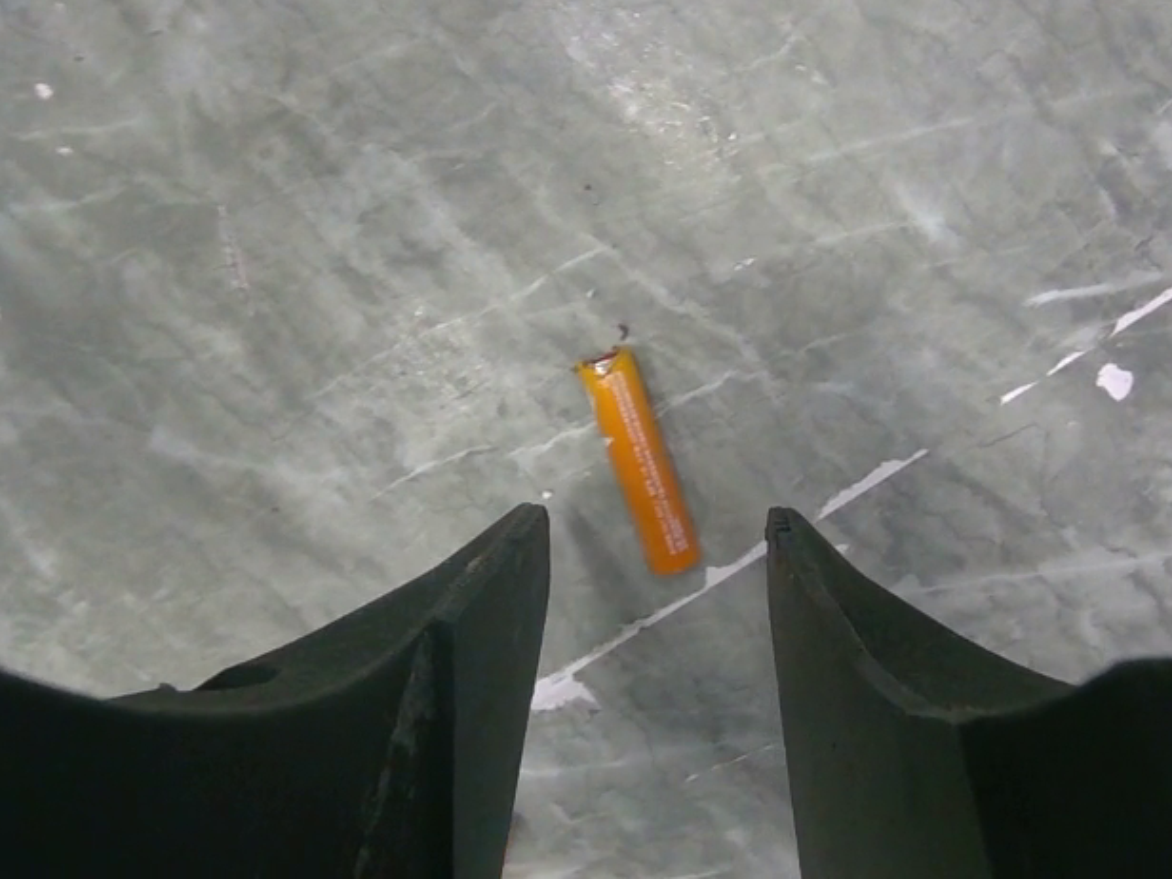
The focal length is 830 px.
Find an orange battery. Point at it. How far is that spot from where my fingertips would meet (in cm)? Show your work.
Where the fingertips would meet: pixel (652, 522), depth ≈ 14.9 cm
Orange battery: pixel (611, 375), depth ≈ 15.6 cm
Forward = object depth - fingertip depth = 15.6 - 14.9 = 0.7 cm
Right of the fingertips ≈ -0.8 cm
Down from the fingertips ≈ -2.7 cm
Total distance = √(forward² + right² + down²) = √(0.7² + (-0.8)² + (-2.7)²) = 2.9 cm
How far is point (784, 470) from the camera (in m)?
0.16
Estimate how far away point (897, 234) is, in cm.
15.2
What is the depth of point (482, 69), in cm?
15.0
